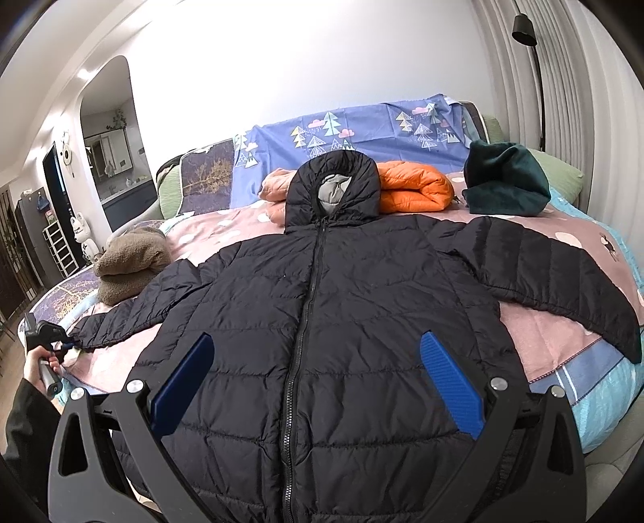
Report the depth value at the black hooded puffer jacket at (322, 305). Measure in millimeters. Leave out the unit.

300

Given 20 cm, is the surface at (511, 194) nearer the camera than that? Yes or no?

No.

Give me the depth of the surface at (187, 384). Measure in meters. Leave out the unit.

0.073

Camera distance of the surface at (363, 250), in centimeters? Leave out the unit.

38.5

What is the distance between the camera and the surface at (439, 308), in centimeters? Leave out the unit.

23.7

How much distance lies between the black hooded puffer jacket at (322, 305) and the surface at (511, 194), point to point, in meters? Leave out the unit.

0.484

